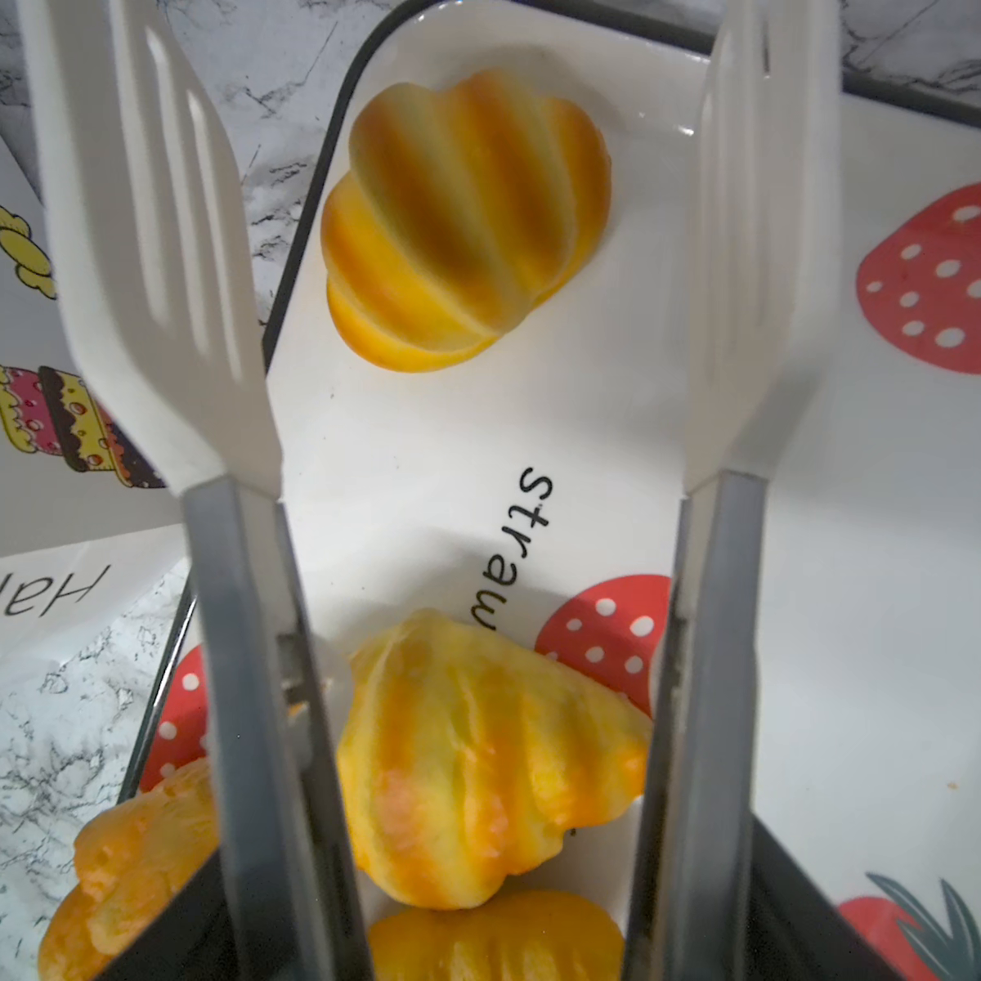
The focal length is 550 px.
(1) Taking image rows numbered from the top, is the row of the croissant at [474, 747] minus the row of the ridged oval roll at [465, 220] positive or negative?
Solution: Positive
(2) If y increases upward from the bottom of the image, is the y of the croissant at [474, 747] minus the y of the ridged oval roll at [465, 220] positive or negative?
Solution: Negative
